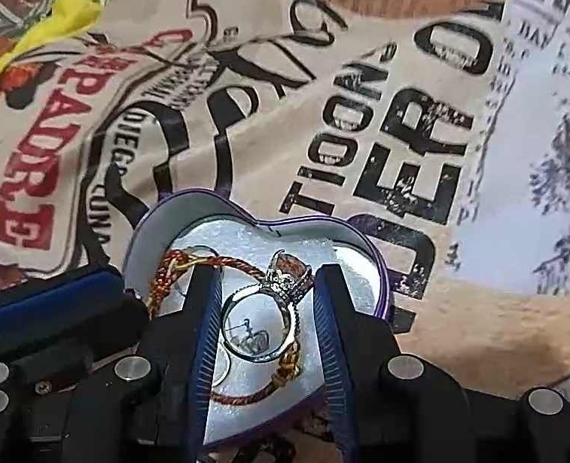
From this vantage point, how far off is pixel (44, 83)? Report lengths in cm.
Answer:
25.2 cm
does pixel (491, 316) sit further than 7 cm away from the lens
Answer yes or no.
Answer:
yes
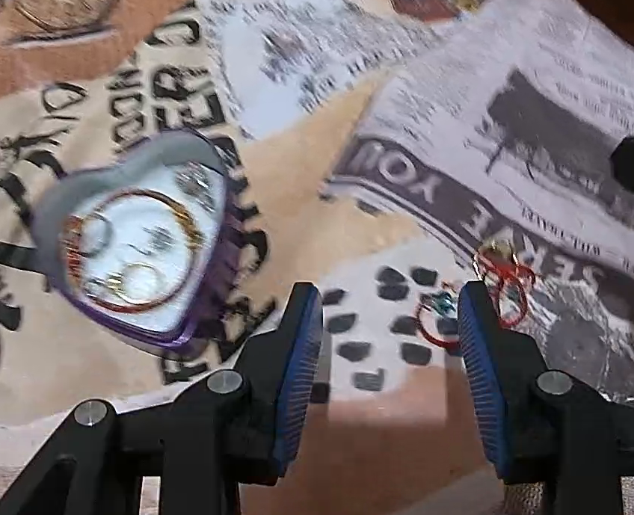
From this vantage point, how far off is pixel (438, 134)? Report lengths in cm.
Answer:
20.3 cm
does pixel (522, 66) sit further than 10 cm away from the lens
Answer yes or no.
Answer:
yes
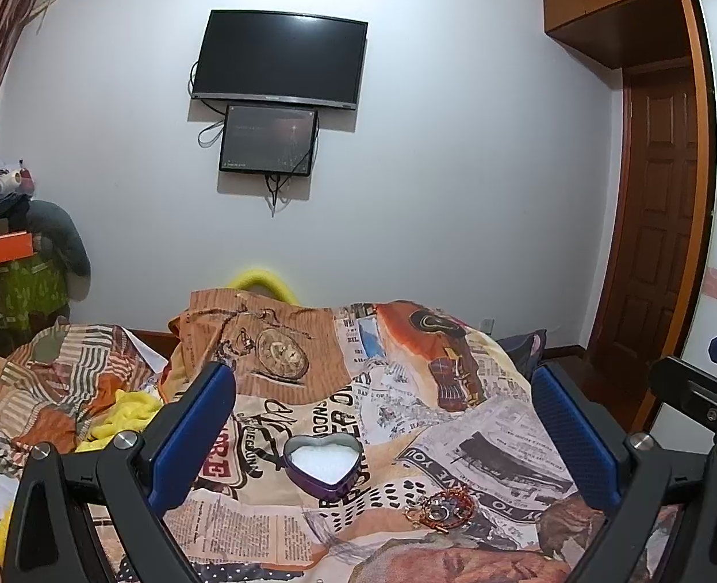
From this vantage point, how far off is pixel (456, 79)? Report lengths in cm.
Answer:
146.5 cm
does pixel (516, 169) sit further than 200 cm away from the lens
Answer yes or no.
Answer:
no
